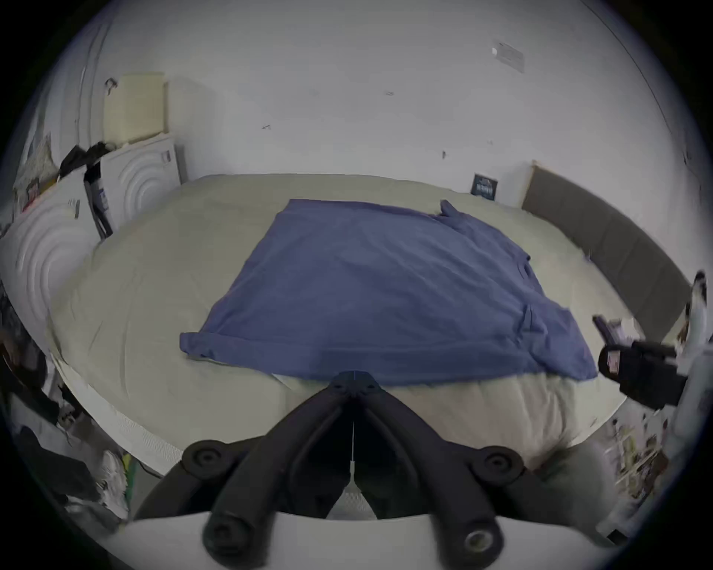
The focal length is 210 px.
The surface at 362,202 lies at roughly 53.8 cm from the camera.
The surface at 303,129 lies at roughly 88.1 cm from the camera.
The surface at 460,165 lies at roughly 97.8 cm from the camera.
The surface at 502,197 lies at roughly 106.0 cm from the camera.
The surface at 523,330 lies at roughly 25.8 cm from the camera.
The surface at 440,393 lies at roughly 19.8 cm from the camera.
